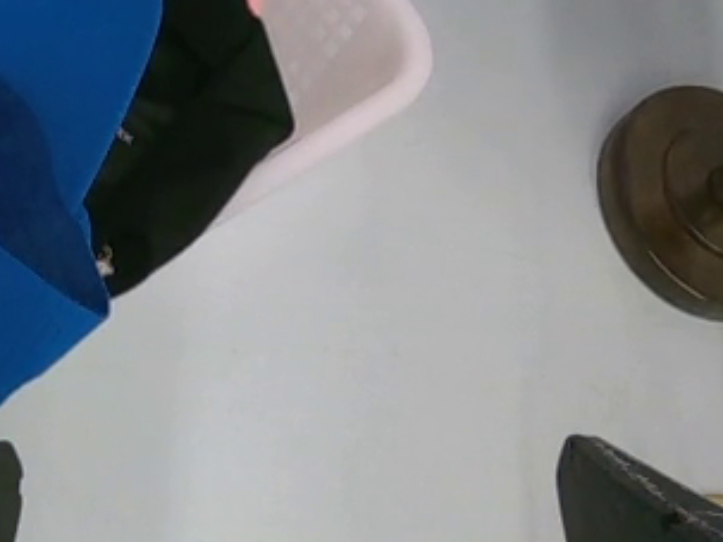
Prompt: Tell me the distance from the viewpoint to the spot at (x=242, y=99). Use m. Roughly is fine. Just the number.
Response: 0.41

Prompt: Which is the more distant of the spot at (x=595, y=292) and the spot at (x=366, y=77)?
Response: spot at (x=595, y=292)

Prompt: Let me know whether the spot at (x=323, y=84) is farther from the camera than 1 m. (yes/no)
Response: No

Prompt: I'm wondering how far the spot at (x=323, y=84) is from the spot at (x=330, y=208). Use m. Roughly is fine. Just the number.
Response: 0.07

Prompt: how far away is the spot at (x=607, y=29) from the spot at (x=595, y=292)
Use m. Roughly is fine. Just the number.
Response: 0.19

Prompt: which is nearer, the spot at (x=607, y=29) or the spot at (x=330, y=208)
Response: spot at (x=330, y=208)

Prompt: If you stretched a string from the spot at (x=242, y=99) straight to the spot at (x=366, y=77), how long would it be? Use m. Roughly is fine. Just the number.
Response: 0.08

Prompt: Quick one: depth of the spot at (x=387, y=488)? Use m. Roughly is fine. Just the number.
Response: 0.48

